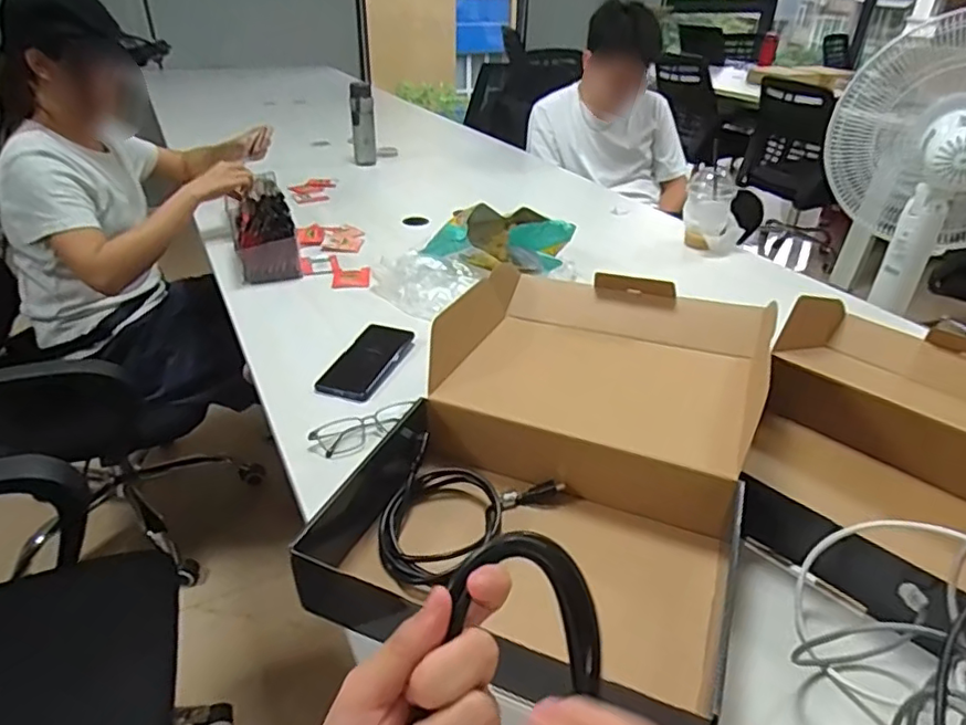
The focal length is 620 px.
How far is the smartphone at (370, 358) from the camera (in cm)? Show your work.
Edge pixels: (315, 390), (413, 333)
Real size across the line of sight ≈ 16.1 cm
Size in the image = √((413 - 315)² + (390 - 333)²) = 113 px
Distance = focal length · real size / size in the image = 620 · 16.1 / 113 = 88.3 cm
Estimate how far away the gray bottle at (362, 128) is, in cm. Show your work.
Edge pixels: (359, 81), (365, 166)
Real size across the line of sight ≈ 23.5 cm
Size in the image = √((365 - 359)² + (166 - 81)²) = 85 px
Distance = focal length · real size / size in the image = 620 · 23.5 / 85 = 171.4 cm
